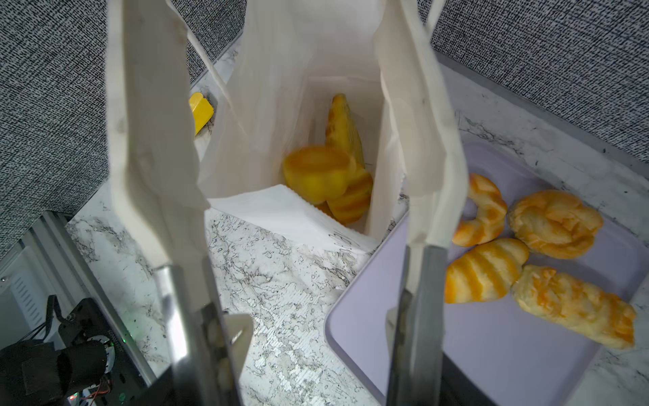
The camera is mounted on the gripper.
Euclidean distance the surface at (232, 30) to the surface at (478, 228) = 66 cm.
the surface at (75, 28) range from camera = 37 cm.
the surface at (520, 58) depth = 36 cm.
